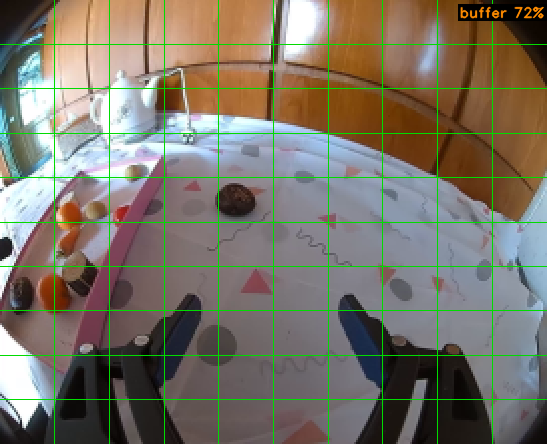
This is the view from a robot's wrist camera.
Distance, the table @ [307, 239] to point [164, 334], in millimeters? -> 179 millimeters.
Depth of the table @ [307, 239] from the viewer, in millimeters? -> 225 millimeters.
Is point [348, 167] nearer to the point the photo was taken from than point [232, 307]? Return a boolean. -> False
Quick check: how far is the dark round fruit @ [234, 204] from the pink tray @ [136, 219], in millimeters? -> 115 millimeters.
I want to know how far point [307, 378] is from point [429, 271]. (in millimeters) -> 199 millimeters.
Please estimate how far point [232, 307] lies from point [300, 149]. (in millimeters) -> 310 millimeters.
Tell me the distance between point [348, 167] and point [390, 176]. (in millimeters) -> 120 millimeters.
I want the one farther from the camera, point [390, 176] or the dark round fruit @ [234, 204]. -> Point [390, 176].
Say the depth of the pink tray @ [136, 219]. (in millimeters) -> 203 millimeters.
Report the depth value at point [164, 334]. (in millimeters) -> 72 millimeters.
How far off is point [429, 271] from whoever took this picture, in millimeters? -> 205 millimeters.
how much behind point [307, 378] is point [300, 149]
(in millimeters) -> 234 millimeters.
